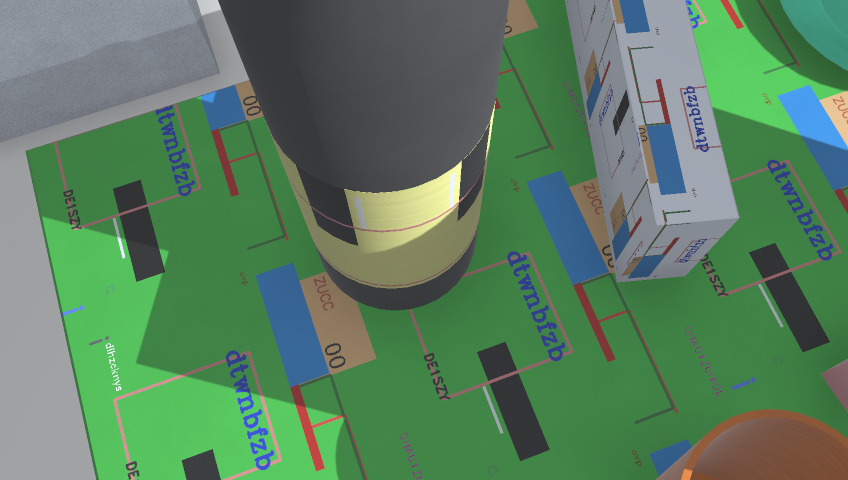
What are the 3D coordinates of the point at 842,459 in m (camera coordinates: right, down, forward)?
(0.158, 0.083, 0.307)

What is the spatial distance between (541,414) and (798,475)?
0.403ft

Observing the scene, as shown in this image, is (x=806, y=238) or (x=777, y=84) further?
(x=777, y=84)

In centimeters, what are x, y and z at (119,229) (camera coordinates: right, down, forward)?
(-16.9, -0.6, 45.3)

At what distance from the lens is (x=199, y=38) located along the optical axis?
1.406 m

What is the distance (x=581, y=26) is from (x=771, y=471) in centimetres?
25.6

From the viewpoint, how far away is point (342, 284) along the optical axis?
16.64 inches

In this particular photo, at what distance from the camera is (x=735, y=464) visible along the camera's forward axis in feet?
1.218

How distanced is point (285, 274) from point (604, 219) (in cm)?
17.8

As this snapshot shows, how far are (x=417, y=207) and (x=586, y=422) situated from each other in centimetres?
17.1

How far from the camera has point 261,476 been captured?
406 mm

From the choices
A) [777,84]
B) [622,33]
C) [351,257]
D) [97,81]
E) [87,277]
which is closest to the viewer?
[351,257]

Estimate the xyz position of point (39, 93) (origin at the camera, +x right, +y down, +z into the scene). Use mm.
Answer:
(-655, -250, 1388)

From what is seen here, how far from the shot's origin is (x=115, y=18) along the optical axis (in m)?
1.292

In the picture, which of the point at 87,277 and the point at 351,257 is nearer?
the point at 351,257

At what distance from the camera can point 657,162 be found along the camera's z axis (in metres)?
0.370

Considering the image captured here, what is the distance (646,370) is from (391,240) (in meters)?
0.169

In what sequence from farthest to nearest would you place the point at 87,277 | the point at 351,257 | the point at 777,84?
the point at 777,84, the point at 87,277, the point at 351,257

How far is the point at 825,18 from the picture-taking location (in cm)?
48.9

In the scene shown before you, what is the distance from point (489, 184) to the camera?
1.510 ft

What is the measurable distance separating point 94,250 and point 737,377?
351 millimetres

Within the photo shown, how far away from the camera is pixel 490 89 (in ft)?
0.891
